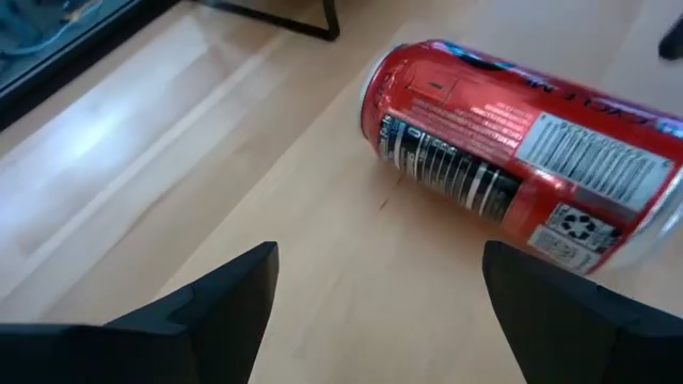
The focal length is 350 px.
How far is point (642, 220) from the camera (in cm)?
10.8
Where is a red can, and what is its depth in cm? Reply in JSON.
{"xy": [546, 154], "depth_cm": 12.0}
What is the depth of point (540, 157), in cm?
12.1
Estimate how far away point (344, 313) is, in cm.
15.9
